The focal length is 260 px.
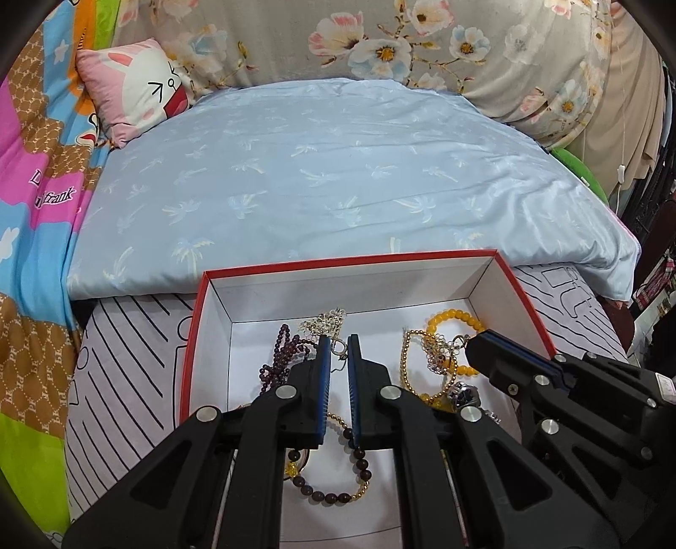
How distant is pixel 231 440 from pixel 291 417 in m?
0.021

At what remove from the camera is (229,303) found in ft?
0.605

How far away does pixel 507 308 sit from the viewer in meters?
0.178

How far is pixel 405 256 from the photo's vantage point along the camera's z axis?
0.586ft

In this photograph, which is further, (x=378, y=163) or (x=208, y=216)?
(x=378, y=163)

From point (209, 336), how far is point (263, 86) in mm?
854

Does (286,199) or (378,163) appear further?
(378,163)

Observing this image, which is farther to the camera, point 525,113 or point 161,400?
point 525,113

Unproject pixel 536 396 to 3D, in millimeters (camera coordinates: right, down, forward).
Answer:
(77, 47, 70)

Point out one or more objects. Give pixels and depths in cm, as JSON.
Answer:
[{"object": "bed", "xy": [127, 351], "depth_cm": 17.1}, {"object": "pale blue quilt", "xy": [338, 176], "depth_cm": 30.2}]

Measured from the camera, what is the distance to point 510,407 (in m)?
0.159

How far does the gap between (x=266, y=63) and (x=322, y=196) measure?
742 millimetres

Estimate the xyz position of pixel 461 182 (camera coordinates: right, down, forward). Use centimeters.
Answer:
(17.6, -13.2, 32.6)

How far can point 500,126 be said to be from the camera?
712 millimetres

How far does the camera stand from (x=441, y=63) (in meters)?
0.656

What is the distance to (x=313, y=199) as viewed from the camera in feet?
0.876

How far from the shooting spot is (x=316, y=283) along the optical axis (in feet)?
0.600

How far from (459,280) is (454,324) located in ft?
0.133
